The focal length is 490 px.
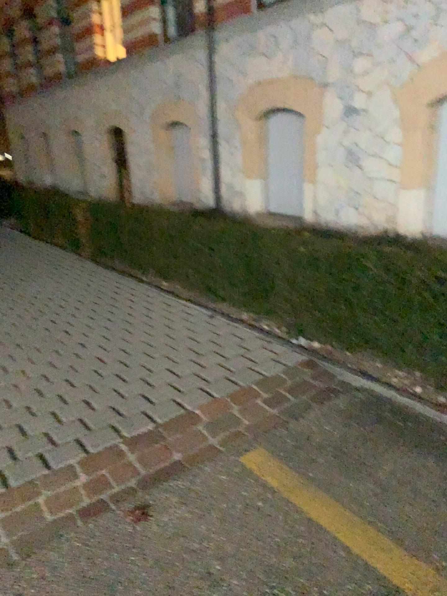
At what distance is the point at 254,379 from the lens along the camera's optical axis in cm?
320

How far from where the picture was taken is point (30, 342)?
3990 millimetres

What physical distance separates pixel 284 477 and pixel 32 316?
3.07 meters

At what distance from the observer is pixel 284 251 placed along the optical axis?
3.65 meters

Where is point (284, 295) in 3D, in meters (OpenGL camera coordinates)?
(0.46, -0.03, -3.69)

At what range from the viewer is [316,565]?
1827 mm

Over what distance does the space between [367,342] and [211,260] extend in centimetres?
171

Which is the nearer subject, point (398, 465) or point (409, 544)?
point (409, 544)

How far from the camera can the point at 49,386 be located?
3.29m

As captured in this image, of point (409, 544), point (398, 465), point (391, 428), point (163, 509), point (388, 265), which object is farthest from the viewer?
point (388, 265)

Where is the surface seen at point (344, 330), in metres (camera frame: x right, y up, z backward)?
(0.81, -0.26, -3.26)

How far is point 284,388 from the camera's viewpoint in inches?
120

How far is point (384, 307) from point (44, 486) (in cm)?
207

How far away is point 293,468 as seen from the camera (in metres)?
2.38

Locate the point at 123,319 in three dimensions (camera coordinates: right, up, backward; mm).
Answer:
(-873, -242, -4336)

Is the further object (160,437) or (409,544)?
(160,437)

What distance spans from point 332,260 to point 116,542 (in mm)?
2079

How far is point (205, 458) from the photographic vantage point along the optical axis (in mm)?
2469

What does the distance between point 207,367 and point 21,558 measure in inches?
66.6

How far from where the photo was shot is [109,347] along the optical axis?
3855 millimetres

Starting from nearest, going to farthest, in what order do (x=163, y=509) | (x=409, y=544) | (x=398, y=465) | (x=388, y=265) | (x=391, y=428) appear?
(x=409, y=544) → (x=163, y=509) → (x=398, y=465) → (x=391, y=428) → (x=388, y=265)

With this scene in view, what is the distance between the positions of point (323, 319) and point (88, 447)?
174cm

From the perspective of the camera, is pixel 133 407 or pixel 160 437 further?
pixel 133 407
